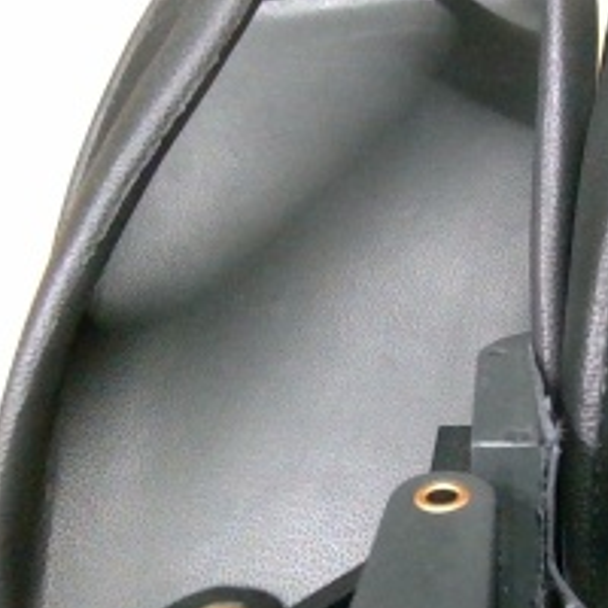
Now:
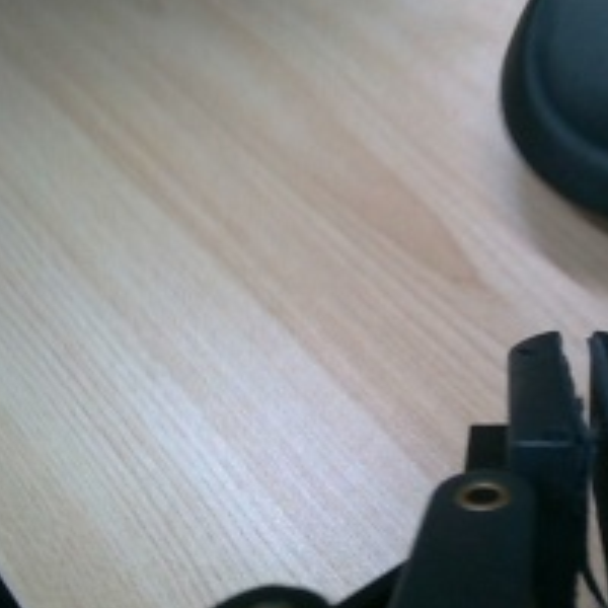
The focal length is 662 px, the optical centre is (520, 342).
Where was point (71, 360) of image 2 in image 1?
out of view
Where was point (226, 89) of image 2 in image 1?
hidden
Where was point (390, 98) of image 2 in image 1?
hidden
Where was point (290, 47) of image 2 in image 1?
hidden
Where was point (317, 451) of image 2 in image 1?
out of view
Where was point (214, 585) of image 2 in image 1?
out of view
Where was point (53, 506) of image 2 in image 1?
out of view
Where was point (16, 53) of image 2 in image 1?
hidden
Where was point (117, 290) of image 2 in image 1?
out of view
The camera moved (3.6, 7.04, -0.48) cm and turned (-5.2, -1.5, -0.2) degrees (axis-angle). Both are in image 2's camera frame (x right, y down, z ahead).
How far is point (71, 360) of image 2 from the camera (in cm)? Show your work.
Same point in image 1: out of view, so can't triangulate
Depth by eye ~ 16.4 cm
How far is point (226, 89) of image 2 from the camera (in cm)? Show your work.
Same point in image 1: hidden, so can't triangulate
Depth by eye ~ 18.7 cm
